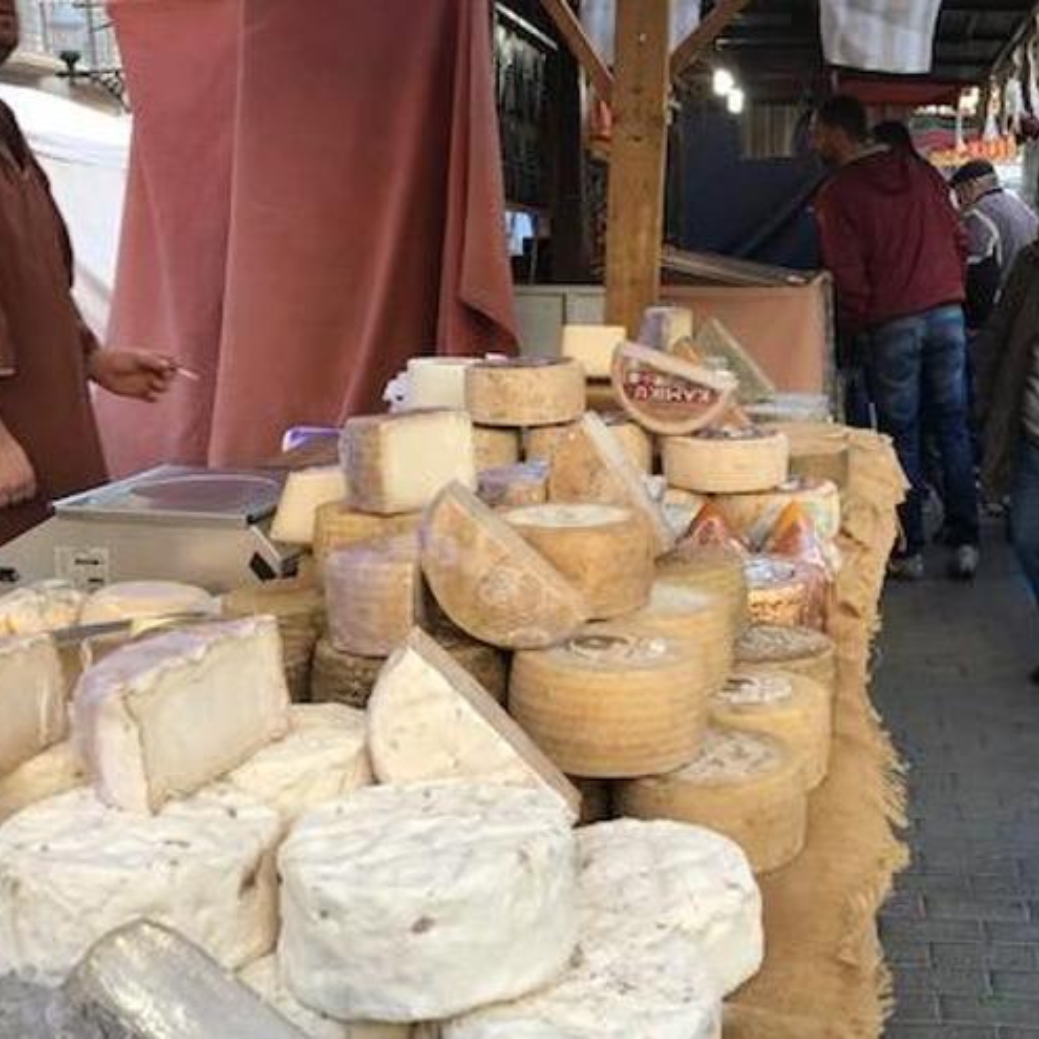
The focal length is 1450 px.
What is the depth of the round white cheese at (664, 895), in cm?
124.0
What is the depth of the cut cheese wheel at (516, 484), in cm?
186.9
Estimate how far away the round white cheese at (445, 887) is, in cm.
105.2
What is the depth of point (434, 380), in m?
2.42
